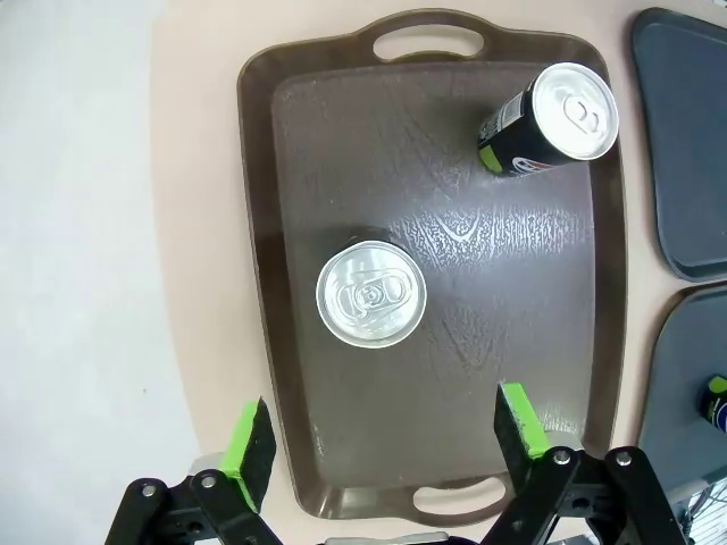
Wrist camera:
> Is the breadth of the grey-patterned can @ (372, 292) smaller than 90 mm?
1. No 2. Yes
2
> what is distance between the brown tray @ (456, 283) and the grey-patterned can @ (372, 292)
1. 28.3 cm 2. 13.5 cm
2
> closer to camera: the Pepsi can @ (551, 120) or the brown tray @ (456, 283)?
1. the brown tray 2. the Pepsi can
2
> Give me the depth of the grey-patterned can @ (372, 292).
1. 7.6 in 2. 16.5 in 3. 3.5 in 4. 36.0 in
1
